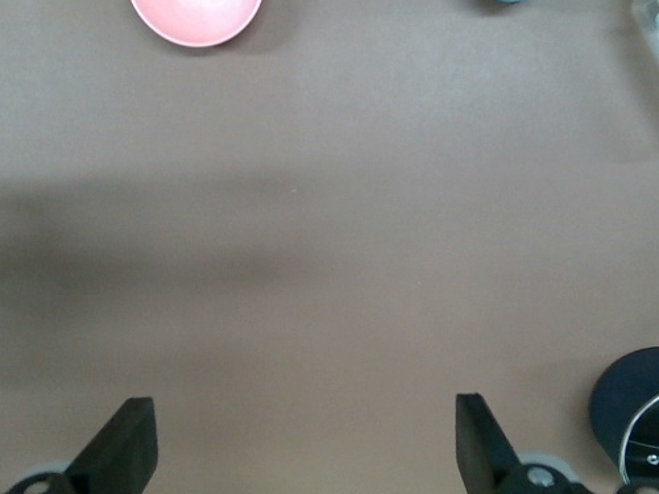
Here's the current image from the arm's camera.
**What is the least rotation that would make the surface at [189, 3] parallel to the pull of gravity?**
77°

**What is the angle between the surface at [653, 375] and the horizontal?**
86°

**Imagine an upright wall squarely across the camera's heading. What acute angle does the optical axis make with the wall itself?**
16°

